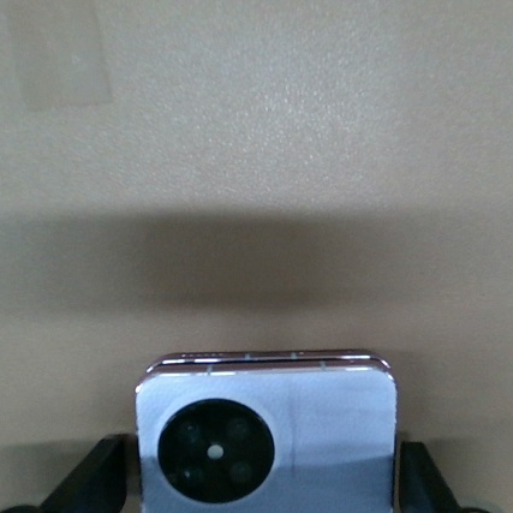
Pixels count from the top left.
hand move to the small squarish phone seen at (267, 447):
0 cm right / 2 cm up / 3 cm back
